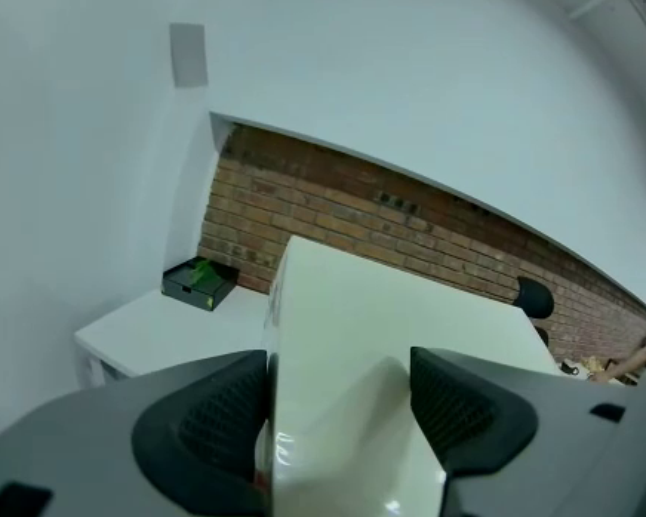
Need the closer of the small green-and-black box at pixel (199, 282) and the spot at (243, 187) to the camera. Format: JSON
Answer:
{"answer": "small green-and-black box at pixel (199, 282)"}
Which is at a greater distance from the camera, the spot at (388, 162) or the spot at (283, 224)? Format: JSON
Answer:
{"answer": "spot at (283, 224)"}
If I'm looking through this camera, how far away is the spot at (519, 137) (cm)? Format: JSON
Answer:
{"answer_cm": 70.3}
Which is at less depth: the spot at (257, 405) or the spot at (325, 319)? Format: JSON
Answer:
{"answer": "spot at (257, 405)"}
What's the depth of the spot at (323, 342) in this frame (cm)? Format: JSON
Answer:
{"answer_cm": 10.2}
